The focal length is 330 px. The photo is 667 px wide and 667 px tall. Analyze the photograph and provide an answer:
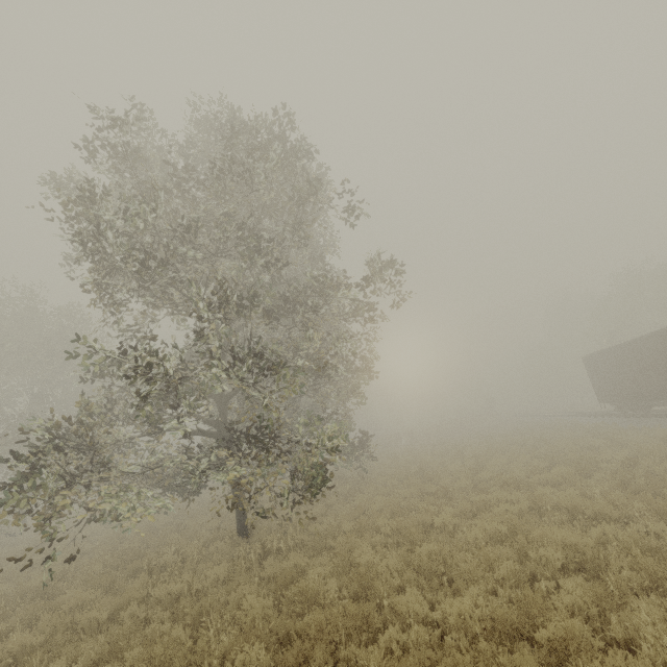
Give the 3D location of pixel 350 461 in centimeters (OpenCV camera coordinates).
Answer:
(94, 701, 1831)

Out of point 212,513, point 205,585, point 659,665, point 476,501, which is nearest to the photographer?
point 659,665

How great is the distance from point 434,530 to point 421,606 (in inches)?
136

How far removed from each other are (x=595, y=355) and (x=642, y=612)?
81.8ft

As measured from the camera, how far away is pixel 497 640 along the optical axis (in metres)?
4.61

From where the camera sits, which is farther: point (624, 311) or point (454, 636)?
point (624, 311)

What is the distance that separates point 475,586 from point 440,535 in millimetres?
3190

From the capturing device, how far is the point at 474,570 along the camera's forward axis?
6.24m

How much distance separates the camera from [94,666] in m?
5.81

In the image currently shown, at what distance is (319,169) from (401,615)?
16099mm

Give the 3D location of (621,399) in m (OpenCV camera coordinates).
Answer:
(19.50, 4.48, 22.56)

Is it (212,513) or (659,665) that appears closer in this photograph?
(659,665)

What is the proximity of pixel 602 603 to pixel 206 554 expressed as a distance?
33.3 feet

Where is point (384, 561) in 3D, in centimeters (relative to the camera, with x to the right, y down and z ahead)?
(108, 488, 715)

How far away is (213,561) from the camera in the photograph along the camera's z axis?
9.93m

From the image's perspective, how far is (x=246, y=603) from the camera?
614 cm

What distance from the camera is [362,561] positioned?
757cm

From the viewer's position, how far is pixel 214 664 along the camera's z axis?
14.9 feet

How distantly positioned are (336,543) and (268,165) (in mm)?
10178

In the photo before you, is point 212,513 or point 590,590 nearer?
point 590,590

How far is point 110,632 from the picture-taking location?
252 inches

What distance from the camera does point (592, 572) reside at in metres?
5.80

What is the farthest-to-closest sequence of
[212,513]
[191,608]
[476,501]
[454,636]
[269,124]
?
[212,513], [269,124], [476,501], [191,608], [454,636]
